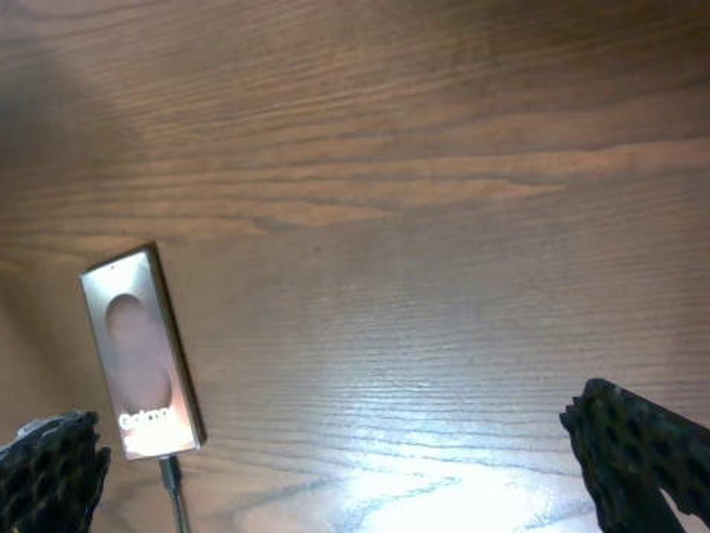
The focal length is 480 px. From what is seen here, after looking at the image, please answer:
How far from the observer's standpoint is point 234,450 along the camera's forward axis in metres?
0.363

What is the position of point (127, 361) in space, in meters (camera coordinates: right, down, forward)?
(-0.187, 0.079, 0.382)

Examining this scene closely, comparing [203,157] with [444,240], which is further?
[203,157]

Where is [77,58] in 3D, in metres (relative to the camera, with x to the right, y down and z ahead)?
(-0.244, -0.184, 0.401)

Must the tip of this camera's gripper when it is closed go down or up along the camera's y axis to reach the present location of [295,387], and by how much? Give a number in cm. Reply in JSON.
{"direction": "down", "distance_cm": 5.4}

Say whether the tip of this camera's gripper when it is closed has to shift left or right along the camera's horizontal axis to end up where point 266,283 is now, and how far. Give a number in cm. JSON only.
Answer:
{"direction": "left", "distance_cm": 5.8}

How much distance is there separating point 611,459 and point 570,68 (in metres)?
0.285

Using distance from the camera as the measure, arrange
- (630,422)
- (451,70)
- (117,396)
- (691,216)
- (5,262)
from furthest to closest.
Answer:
1. (5,262)
2. (117,396)
3. (451,70)
4. (691,216)
5. (630,422)

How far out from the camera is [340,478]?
342 mm

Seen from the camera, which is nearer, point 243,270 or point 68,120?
point 243,270

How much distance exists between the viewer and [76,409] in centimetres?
40.2

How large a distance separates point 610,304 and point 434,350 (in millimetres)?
108

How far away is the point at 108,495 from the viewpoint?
15.52 inches

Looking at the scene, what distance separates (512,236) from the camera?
0.312 meters

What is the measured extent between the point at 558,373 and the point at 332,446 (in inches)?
6.26

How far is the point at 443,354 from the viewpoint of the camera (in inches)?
12.73

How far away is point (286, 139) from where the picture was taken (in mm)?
351

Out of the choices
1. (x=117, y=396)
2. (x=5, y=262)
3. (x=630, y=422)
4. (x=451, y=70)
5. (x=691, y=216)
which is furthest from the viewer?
(x=5, y=262)

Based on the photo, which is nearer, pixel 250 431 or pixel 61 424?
pixel 61 424

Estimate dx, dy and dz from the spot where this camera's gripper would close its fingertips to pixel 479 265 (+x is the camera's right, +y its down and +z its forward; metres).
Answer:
(0.088, -0.035, 0.222)

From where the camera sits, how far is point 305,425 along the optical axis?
0.348m

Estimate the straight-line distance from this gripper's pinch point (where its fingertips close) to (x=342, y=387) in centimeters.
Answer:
25.1

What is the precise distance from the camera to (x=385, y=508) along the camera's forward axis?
334mm

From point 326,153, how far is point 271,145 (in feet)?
0.144

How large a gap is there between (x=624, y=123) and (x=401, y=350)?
7.64 inches

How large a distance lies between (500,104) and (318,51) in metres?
0.133

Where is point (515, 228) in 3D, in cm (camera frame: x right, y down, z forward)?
(10.1, -2.4, 31.1)
